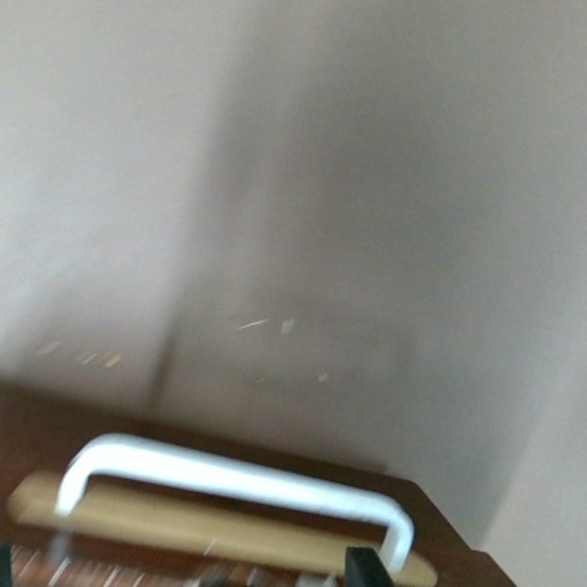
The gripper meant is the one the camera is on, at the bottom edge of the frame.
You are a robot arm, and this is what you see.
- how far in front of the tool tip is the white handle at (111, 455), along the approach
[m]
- 0.107 metres
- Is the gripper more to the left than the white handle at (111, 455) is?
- no
